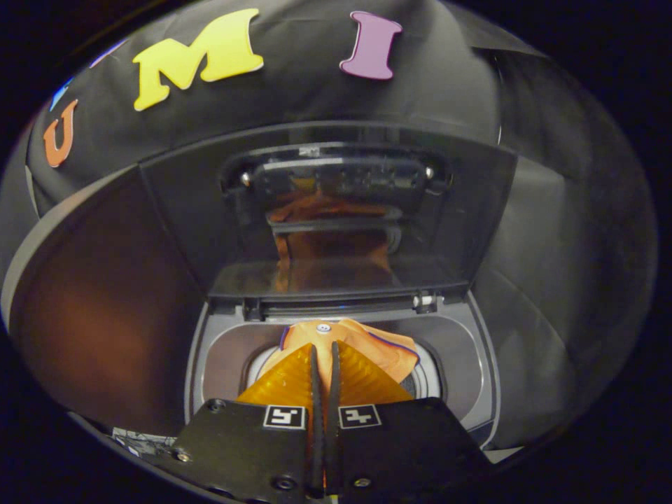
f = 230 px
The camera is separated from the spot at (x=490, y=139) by 0.390 m.
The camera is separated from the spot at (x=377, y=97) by 0.441 m.
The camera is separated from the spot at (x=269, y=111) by 0.432 m.
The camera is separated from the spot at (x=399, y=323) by 0.245 m.
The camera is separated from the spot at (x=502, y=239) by 0.472 m.
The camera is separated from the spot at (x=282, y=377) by 0.097 m.
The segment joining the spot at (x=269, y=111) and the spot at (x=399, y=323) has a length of 0.578 m.
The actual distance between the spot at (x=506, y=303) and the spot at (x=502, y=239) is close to 0.213 m.
